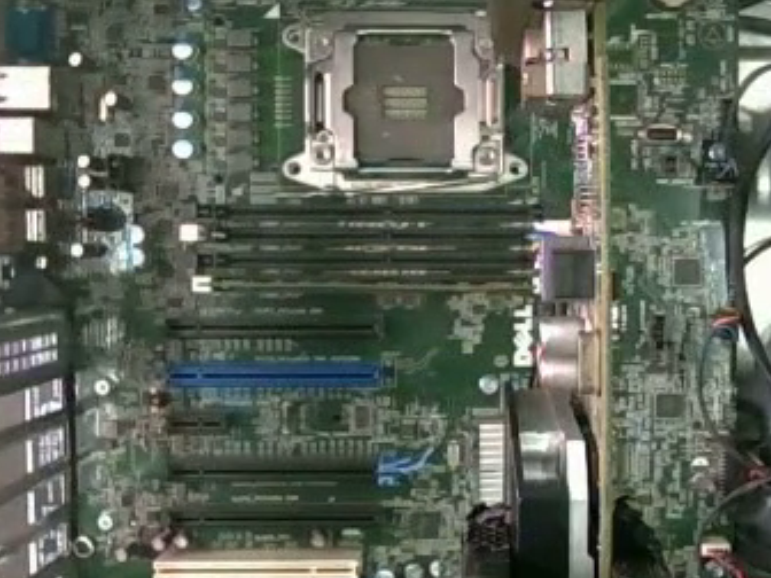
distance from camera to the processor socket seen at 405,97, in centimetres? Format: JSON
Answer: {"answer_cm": 38.4}
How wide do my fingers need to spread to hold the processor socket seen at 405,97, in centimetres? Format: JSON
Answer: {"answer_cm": 8.2}
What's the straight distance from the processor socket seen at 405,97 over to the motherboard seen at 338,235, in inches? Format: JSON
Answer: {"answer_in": 2.6}
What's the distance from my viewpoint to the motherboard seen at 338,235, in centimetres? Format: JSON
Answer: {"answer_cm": 38.5}
